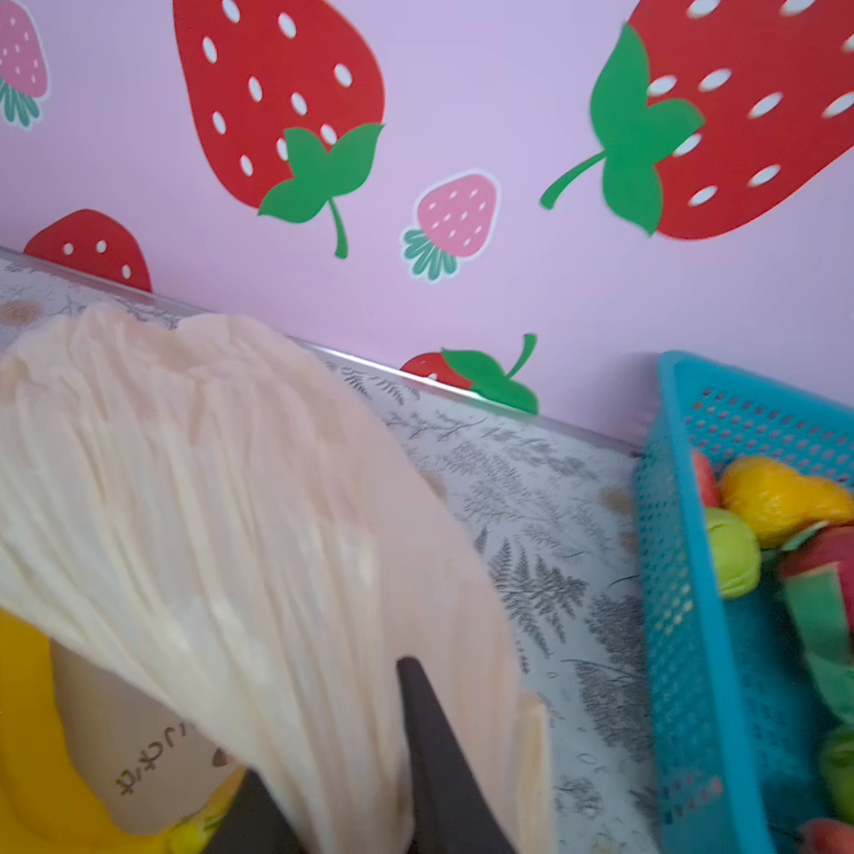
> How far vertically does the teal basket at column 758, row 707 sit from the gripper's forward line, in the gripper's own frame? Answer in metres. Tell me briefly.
Go 0.213m down.
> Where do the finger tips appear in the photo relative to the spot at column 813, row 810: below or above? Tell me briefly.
In the photo, the finger tips are above the spot at column 813, row 810.
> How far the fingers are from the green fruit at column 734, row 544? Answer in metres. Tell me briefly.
Close to 0.341m.
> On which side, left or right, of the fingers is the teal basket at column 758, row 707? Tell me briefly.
Right, no doubt.
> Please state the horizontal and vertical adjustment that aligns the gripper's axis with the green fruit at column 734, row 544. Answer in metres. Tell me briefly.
The gripper should go 0.255m right and 0.129m down.
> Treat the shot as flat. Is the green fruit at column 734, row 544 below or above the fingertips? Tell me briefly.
The green fruit at column 734, row 544 appears above the fingertips in the shot.
